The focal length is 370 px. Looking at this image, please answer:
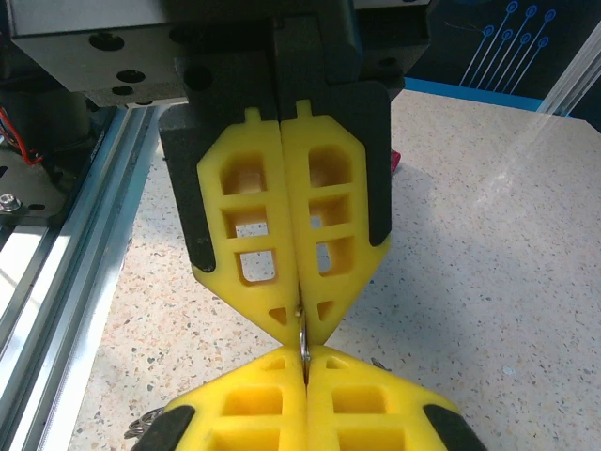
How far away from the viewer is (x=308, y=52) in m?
0.081

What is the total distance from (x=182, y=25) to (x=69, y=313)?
0.224m

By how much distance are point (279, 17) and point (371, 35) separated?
0.033 meters

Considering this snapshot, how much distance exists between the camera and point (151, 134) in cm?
38.3

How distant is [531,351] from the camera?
28.5cm

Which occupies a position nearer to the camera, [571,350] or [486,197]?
[571,350]

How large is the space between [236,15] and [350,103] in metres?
0.031

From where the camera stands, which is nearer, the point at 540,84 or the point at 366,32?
the point at 366,32

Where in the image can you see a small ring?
[302, 341]

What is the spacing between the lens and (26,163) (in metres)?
0.300

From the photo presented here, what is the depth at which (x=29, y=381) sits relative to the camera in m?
0.204

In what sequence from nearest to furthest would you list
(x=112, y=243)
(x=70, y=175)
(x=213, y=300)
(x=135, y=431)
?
(x=135, y=431), (x=213, y=300), (x=112, y=243), (x=70, y=175)

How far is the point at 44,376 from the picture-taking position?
20.7 centimetres

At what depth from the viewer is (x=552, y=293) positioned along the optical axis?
0.335m

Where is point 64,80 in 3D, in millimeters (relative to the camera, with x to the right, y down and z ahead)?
(-57, -36, 87)

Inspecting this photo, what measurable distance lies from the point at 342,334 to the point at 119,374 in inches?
5.68

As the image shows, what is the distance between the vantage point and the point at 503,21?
1.973ft

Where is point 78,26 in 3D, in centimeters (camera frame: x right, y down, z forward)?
(-4.5, -4.0, 7.3)
